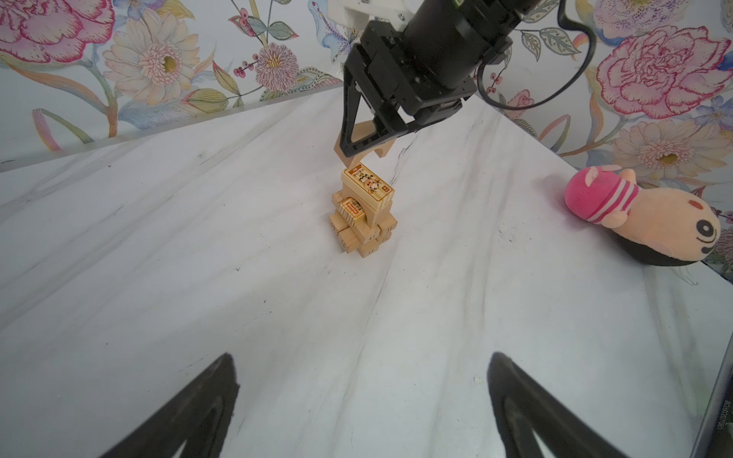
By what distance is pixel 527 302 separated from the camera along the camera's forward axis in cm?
33.6

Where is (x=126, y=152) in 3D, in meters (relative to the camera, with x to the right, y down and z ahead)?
(-0.356, -0.098, 0.387)

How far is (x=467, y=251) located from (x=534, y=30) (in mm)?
506

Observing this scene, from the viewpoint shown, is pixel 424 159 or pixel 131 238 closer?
pixel 131 238

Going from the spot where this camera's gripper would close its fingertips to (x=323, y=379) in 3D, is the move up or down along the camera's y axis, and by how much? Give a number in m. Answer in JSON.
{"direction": "down", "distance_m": 0.098}

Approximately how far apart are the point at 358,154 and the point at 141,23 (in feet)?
1.27

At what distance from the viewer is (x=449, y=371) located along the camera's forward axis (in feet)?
0.92

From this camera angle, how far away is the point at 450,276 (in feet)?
1.13

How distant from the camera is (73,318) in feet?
0.86

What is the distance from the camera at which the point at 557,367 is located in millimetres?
297

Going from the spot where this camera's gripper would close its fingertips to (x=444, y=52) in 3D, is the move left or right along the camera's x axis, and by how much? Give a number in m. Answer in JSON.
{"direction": "right", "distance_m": 0.055}

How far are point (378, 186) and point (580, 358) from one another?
307mm

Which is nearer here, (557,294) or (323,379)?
(323,379)

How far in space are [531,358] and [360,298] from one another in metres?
0.21

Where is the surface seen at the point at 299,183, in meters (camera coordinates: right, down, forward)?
(-0.097, -0.056, 0.397)

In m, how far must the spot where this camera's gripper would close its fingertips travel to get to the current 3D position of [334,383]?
0.20

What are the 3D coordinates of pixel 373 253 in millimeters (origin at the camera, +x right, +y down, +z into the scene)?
(15, 40, 347)

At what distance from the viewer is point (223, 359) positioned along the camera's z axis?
0.293 feet

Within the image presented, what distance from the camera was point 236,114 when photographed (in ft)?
1.53

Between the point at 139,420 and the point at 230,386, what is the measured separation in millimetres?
228

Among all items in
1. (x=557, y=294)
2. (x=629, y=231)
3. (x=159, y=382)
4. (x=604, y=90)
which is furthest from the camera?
(x=604, y=90)

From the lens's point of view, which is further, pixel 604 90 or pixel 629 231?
pixel 604 90

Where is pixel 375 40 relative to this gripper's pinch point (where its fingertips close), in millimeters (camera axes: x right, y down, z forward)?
(9, -166, 81)

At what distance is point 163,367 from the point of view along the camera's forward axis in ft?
0.82

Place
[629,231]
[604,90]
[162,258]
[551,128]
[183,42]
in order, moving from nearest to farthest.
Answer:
[162,258]
[629,231]
[183,42]
[604,90]
[551,128]

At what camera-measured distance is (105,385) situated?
0.24 meters

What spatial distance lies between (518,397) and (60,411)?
356mm
